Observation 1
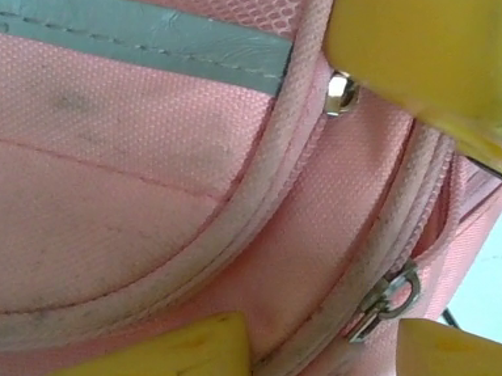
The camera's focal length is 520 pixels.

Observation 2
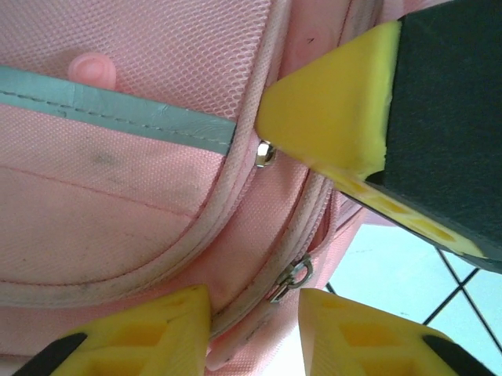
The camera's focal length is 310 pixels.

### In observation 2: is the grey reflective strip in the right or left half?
left

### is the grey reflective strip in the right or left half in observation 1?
left

